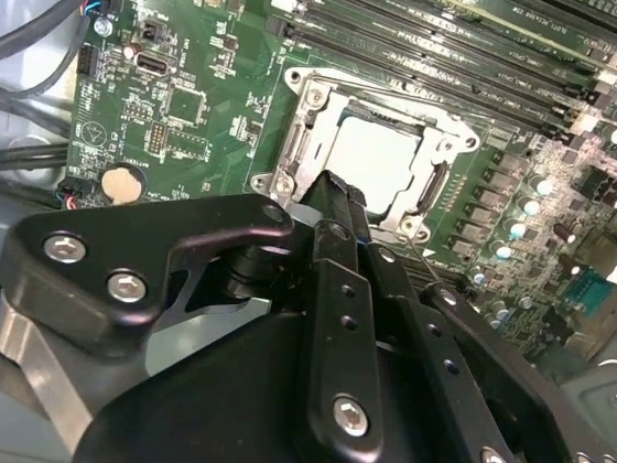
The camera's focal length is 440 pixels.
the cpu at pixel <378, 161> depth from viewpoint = 21.7 centimetres
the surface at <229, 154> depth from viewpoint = 22.2 centimetres
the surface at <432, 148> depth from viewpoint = 21.6 centimetres
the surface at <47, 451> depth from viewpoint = 14.2 centimetres
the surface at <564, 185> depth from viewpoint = 23.5 centimetres
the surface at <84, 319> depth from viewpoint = 6.7 centimetres
